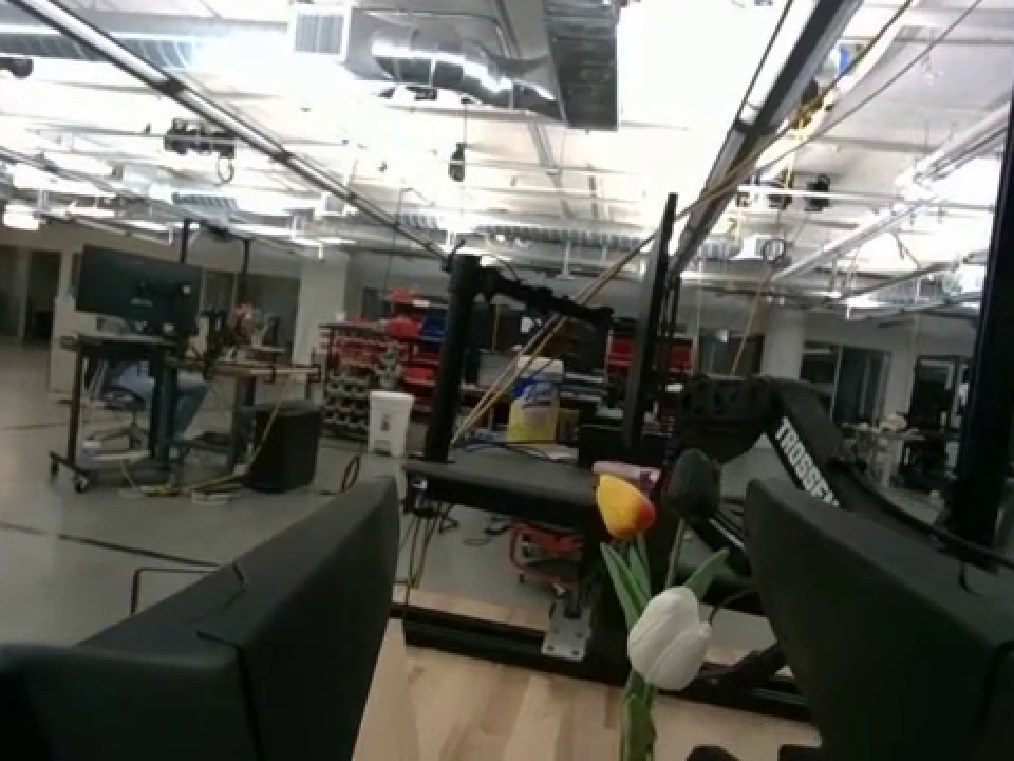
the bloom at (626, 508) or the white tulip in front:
the white tulip
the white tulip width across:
39 mm
